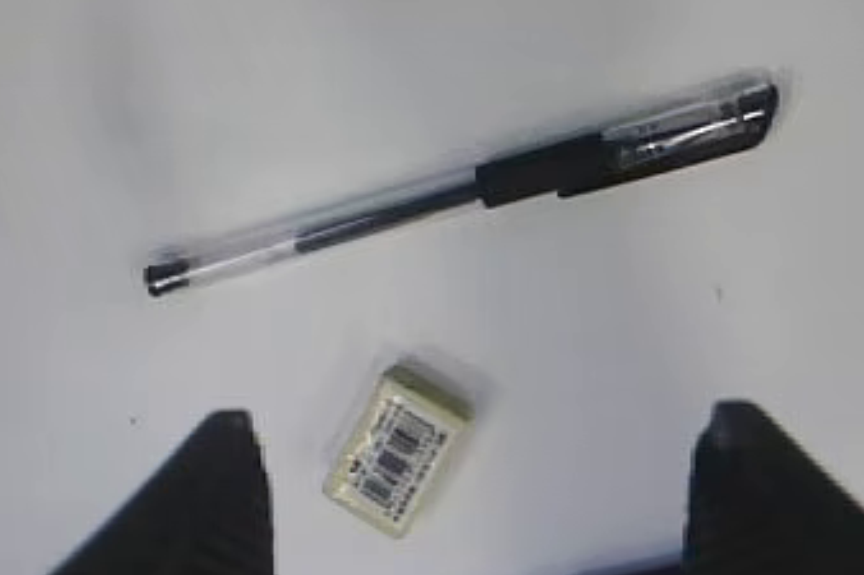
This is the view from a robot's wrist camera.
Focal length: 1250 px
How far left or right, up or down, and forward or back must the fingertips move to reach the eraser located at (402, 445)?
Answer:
You'd move 1.3 cm left, 9.9 cm down and 13.3 cm forward.
